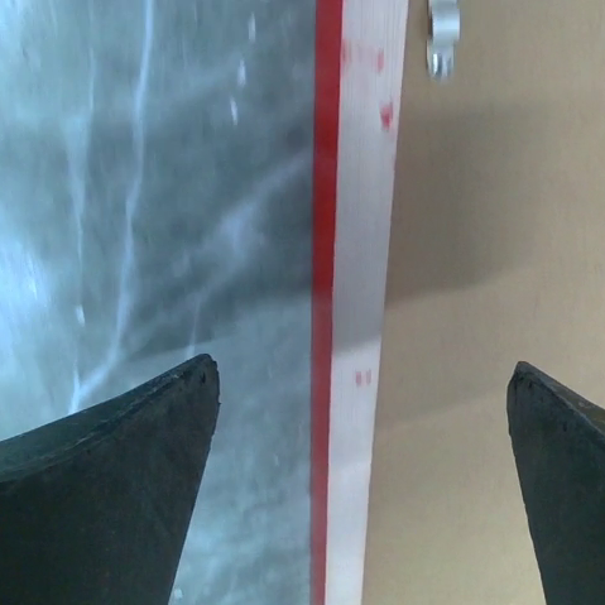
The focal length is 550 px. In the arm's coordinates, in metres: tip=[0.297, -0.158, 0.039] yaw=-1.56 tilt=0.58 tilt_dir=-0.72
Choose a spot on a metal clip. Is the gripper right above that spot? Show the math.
Metal clip: pixel (443, 24)
Spot straight below the gripper: (338, 335)
Error right in the image: about 0.029 m
Error up in the image: about 0.085 m
Image right, in the arm's axes = (cos(yaw), sin(yaw)) = (cos(-1.56), sin(-1.56)) = (0.011, -1.000)
Image up, in the arm's axes = (-sin(yaw), cos(yaw)) = (1.000, 0.011)
Move = error right * image right + error up * image up = 0.029 * (0.011, -1.000) + 0.085 * (1.000, 0.011) = (0.085, -0.028) m
New position = tip + move = (0.297, -0.158) + (0.085, -0.028) = (0.382, -0.186) m
Distance to move = sqrt(0.085^2 + (-0.028)^2) = 0.089 m
Lined up (within 0.02 m)? 0.089 >= 0.02, so no
